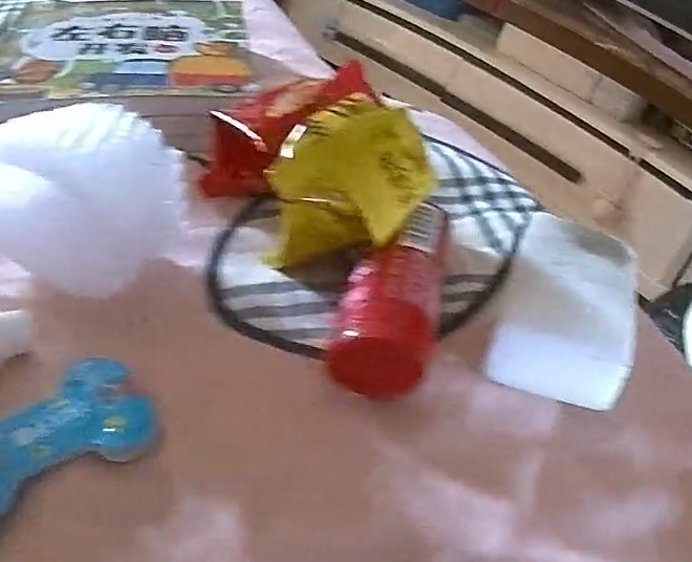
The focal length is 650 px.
**Depth to the point at (84, 90), please.**
About 292 millimetres.

**What's the straight distance from the point at (401, 155) over to the point at (518, 29)?**
About 1070 millimetres.

**distance camera the point at (613, 553)**
About 173 millimetres.

**Estimate the depth separation of the point at (401, 155) relative to the point at (603, 538).**
About 61 millimetres.

**From where the camera sits, does the point at (518, 29) lie nearer than the point at (108, 327)?**
Nope.

**At what distance from the camera does the point at (298, 285) appear?**
About 245 millimetres.

